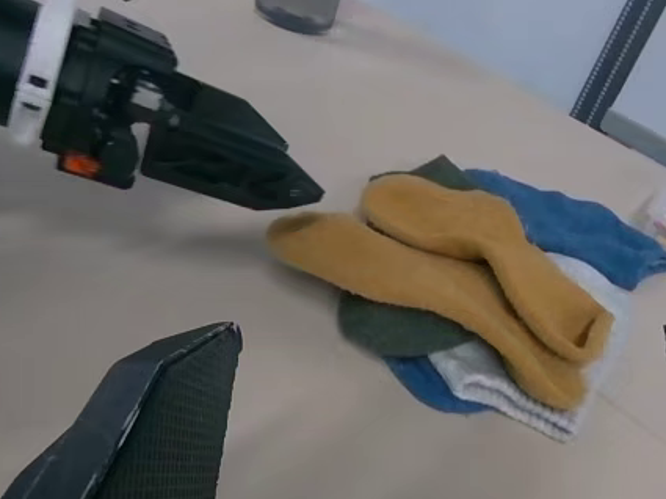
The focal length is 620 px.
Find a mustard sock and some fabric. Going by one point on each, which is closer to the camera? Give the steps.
Mustard sock: at (331, 247), depth ≈ 28.9 cm
Fabric: at (575, 228), depth ≈ 42.8 cm
Compare the depths: 28.9 < 42.8
Closer: mustard sock
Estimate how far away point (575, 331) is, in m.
0.321
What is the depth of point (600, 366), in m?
0.328
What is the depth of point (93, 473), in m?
0.060
